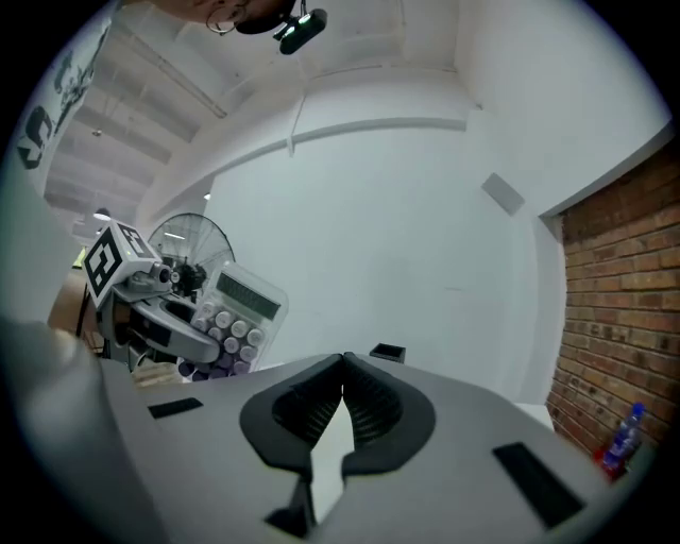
deeper of point x=367, y=217 and point x=402, y=313: Point x=367, y=217.
Euclidean distance point x=364, y=140 to point x=367, y=217: 64.7 centimetres.
distance from point x=402, y=313 to point x=387, y=293: 13.0 centimetres.
distance camera to point x=330, y=173: 101.7 centimetres.
point x=364, y=140 z-depth: 98.5 centimetres.
which nearer point x=356, y=137 or point x=387, y=293: Point x=387, y=293.
sensor-to-point x=386, y=232 distance: 86.0 centimetres.
